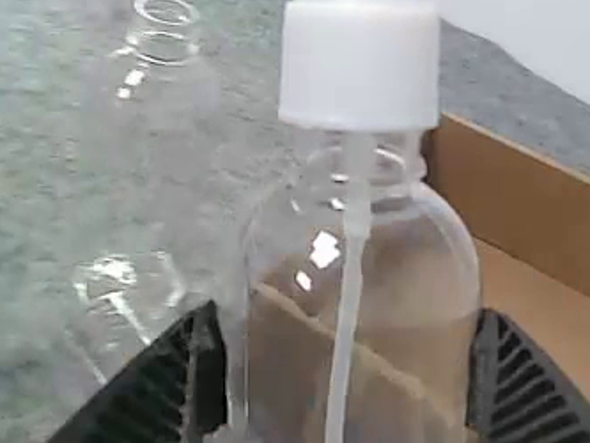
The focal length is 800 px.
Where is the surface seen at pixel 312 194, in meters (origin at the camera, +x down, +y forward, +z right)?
(-0.004, 0.111, 0.002)

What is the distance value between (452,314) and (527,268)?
0.286 m

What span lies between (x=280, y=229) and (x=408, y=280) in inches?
0.76

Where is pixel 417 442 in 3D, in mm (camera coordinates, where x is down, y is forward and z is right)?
(32, 119, 18)

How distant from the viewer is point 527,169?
0.351 metres

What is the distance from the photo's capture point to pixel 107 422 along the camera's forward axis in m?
0.102

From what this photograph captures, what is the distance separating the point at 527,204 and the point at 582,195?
0.027 meters

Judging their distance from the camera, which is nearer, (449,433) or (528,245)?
(449,433)

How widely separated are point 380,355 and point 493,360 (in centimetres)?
1.6

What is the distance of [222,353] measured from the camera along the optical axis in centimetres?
12.1

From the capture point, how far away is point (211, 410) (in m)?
0.118

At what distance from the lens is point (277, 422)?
12.0cm

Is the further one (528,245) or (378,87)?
(528,245)

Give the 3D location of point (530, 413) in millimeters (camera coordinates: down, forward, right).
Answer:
(24, 100, 30)

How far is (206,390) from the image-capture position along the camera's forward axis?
0.116 meters

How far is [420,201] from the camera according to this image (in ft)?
0.367

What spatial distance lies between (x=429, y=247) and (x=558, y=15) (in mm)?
478

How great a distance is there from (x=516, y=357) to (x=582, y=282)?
281 millimetres

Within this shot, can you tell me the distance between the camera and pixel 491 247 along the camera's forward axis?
0.390 meters

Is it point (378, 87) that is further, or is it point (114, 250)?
point (114, 250)

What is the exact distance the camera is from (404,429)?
117 millimetres
